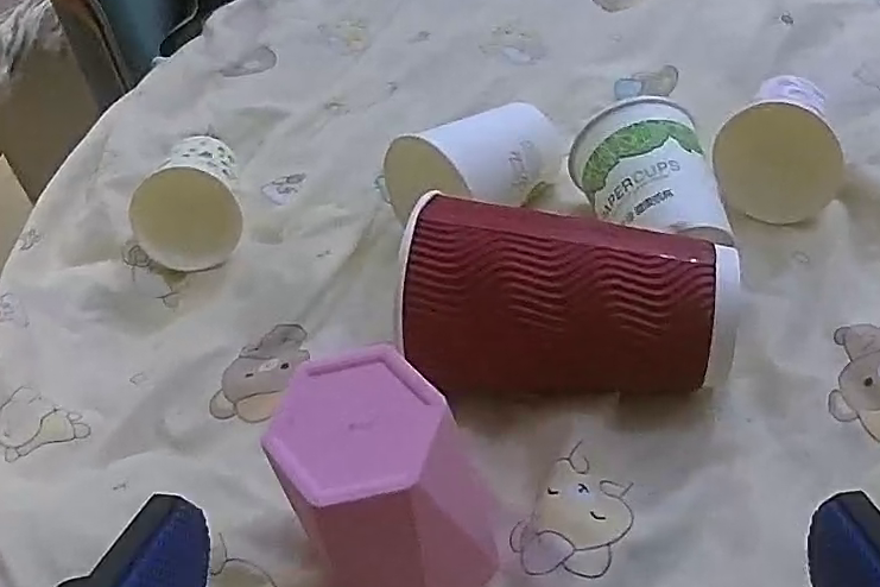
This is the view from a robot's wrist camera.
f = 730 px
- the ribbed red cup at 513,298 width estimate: 7.1 cm
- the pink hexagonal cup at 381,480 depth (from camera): 18.4 cm
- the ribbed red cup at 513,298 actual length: 12.8 cm
